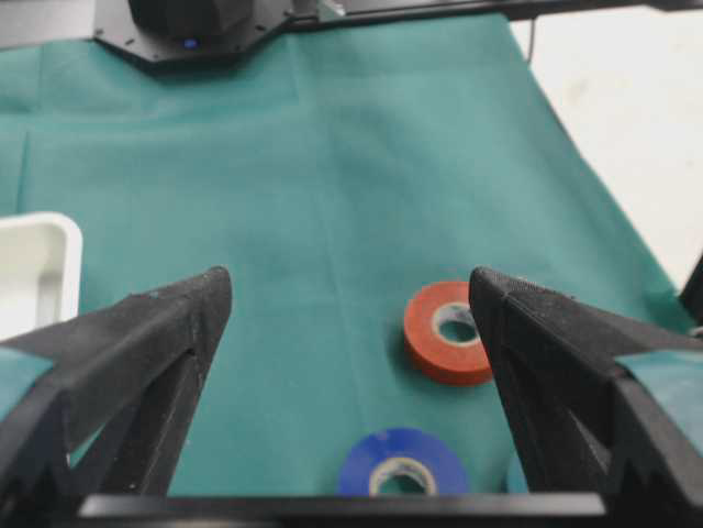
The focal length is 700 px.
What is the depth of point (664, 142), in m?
1.845
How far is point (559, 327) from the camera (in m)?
0.114
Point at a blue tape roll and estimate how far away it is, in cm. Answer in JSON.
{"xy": [391, 451], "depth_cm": 41.0}
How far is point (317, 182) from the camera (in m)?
0.586
